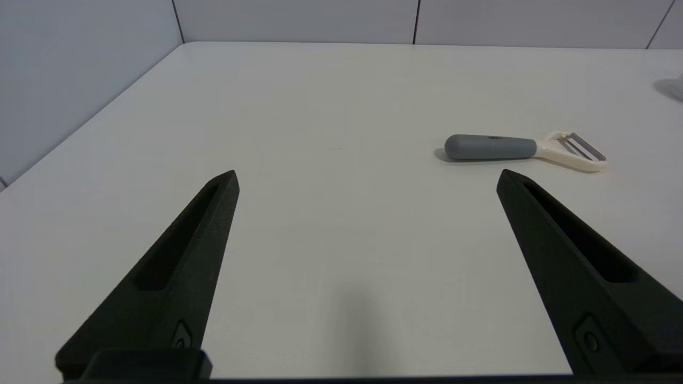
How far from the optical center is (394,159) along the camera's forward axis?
334 mm

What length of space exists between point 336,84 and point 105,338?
1.466 feet

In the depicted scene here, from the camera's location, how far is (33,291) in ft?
0.722

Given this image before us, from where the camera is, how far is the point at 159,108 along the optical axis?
16.24 inches

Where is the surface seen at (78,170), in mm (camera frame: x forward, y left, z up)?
(317, 249, 24)

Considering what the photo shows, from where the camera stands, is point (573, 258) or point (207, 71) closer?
point (573, 258)

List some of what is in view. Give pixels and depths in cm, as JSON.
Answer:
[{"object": "peeler", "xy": [525, 151], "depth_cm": 32.6}]

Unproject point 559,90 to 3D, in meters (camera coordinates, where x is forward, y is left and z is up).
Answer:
(0.466, -0.290, 0.145)

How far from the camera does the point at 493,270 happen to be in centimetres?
23.5

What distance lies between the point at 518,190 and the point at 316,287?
0.152 m

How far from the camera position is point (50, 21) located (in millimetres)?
338

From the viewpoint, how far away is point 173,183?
0.998 ft

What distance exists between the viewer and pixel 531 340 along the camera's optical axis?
0.647 ft

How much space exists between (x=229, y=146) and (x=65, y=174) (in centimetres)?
14.7

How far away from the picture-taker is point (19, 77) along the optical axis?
0.308 m

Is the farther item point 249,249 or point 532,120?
point 532,120

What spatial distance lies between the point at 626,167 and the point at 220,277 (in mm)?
377

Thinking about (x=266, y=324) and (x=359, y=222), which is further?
(x=359, y=222)
